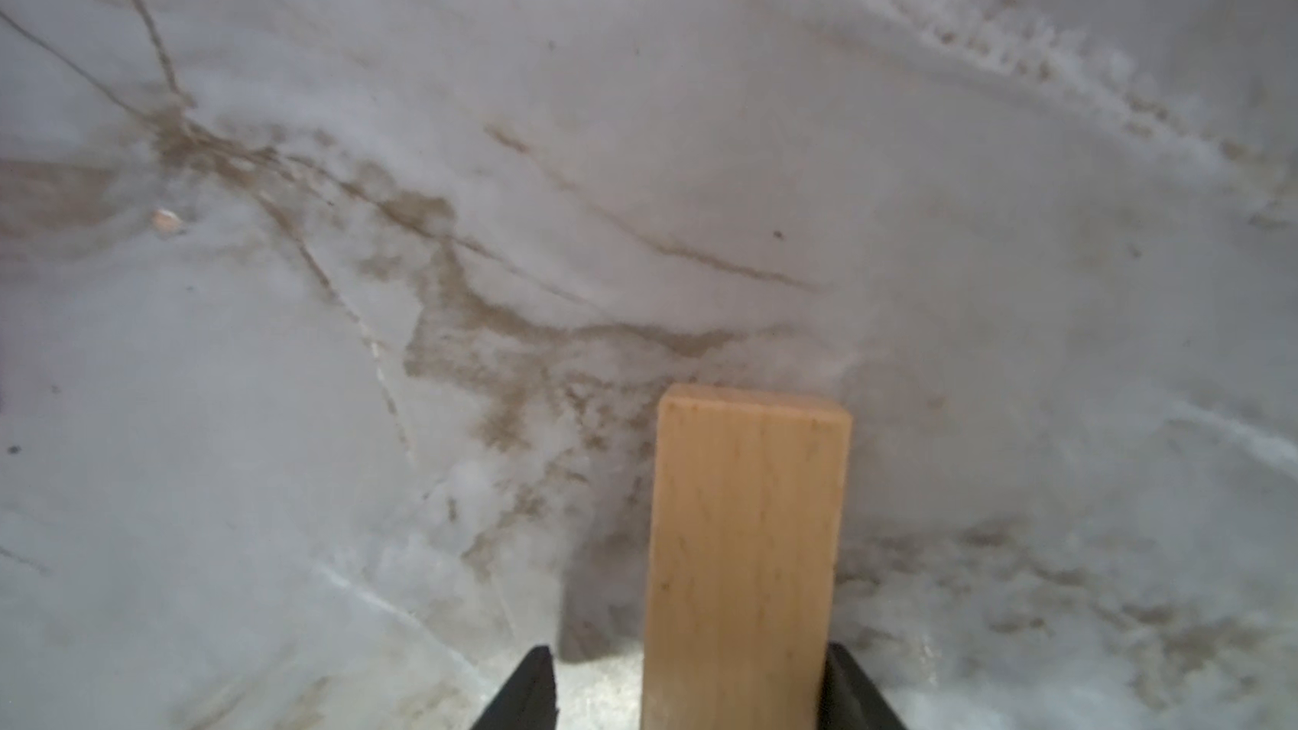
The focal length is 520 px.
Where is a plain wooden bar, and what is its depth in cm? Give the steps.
Pixel: (752, 451)
Edges: (646, 611), (827, 627)
Span in the image = √((827 − 646)² + (627 − 611)²) = 182 px
Real span ≈ 2.9 cm
Depth = focal length × real span / span in the image = 520 × 2.9 / 182 = 8.3 cm
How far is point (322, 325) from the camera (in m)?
0.096
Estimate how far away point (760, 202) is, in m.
0.087
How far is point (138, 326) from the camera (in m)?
0.099
